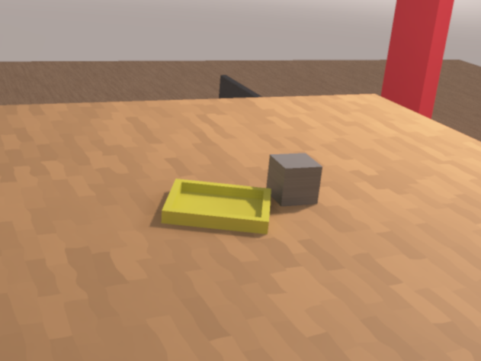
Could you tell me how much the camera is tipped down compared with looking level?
21 deg
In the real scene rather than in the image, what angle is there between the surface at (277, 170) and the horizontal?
90 deg
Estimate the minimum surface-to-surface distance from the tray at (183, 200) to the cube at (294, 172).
5 mm
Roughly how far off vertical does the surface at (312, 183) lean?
0 deg
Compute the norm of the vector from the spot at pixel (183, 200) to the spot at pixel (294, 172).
125 mm
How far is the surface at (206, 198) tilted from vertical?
90 deg
